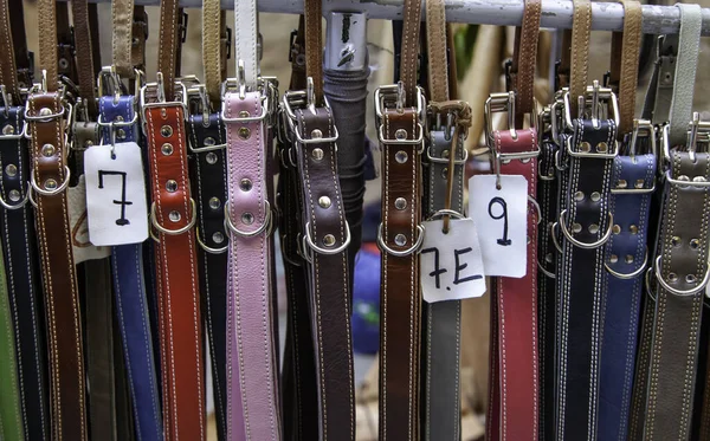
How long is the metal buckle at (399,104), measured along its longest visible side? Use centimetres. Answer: Around 4.7 cm, longest side.
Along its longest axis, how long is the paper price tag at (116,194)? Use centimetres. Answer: Best guess, 6.2 cm.
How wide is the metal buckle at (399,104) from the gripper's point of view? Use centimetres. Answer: My estimate is 3.3 cm.
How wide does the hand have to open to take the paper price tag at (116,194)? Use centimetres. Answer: Maybe 3.6 cm.
